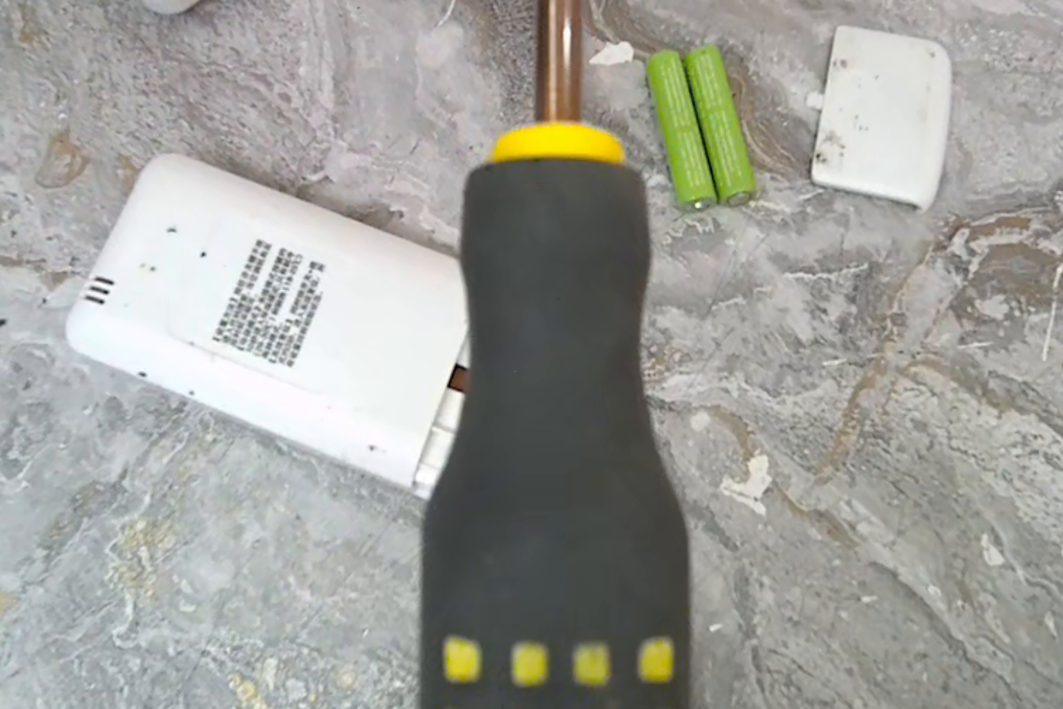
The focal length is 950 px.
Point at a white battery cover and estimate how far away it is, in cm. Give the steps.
Position in the image: (881, 133)
Edge pixels: (871, 195), (899, 34)
Apparent size = √((899 − 871)² + (195 − 34)²) = 163 px
Real size ≈ 4.8 cm
Depth = focal length × real size ÷ apparent size = 950 × 4.8 ÷ 163 = 28.0 cm
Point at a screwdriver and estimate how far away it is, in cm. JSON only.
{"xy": [548, 459], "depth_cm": 7.9}
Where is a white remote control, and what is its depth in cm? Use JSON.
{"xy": [282, 310], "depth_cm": 23.1}
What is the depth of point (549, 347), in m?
0.08
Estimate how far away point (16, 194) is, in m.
0.26
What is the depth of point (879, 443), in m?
0.24
